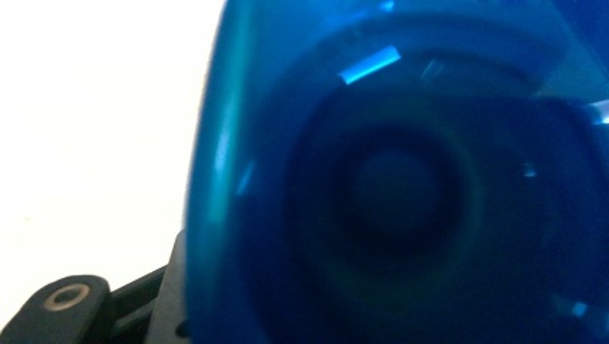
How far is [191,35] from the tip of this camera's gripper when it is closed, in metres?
0.23

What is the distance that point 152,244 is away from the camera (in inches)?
9.18

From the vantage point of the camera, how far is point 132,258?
0.23 metres

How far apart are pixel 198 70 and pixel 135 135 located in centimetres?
7.4

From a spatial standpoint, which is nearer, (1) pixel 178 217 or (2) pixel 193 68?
(1) pixel 178 217

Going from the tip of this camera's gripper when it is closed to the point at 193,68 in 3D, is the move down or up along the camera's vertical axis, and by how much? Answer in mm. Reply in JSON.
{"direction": "up", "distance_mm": 96}

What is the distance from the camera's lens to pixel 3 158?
250 millimetres

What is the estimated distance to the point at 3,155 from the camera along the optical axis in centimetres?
25.1

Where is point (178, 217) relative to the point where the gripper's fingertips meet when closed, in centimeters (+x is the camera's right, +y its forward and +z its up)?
(-10.5, 12.4, -2.7)

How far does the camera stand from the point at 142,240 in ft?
0.77

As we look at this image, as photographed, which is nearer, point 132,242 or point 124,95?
point 132,242

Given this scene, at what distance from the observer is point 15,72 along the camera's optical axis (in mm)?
267

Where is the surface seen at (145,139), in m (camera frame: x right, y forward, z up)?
(-0.129, 0.251, 0.026)

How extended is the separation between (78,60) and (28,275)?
0.18m

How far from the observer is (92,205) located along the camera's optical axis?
24.1 cm

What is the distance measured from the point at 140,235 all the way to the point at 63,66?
0.17 metres

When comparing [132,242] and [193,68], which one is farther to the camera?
[193,68]

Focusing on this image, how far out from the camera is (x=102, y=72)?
0.27 m

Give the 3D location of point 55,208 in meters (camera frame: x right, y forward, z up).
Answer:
(-0.194, 0.241, -0.028)

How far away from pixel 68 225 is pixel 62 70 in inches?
5.30

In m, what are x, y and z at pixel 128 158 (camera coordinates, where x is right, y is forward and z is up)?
(-0.141, 0.248, 0.011)

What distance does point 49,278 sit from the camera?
0.752ft

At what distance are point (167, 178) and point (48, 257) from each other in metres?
0.10

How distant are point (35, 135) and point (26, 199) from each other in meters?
0.05
